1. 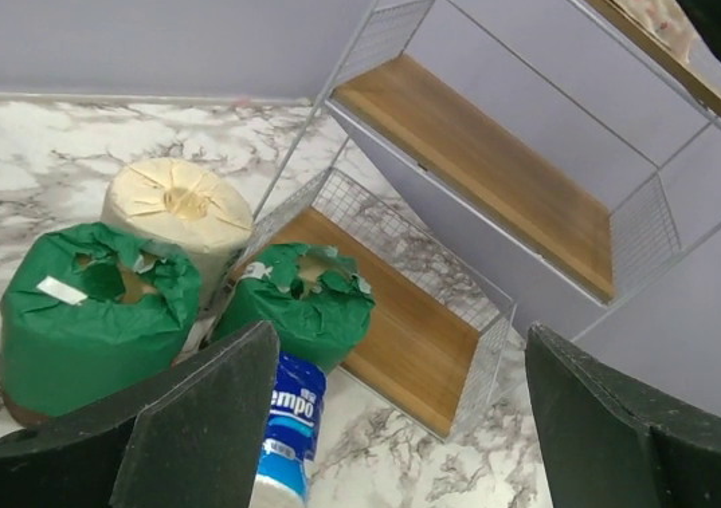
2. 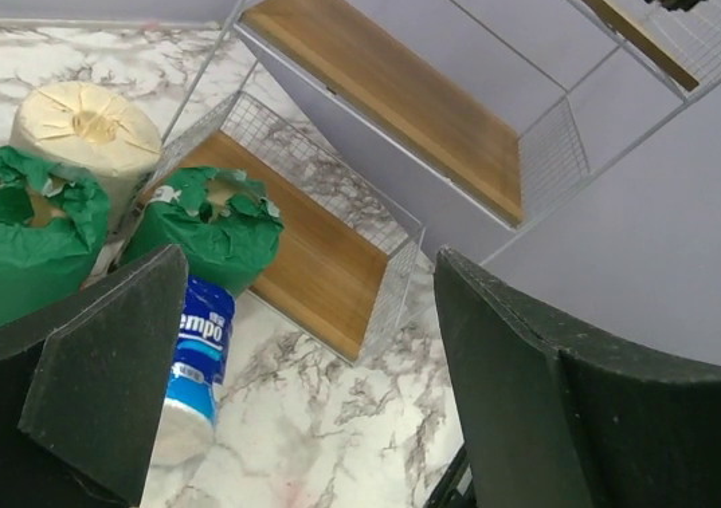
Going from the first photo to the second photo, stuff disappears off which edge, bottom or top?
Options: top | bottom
top
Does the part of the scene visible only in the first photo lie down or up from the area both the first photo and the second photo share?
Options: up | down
up
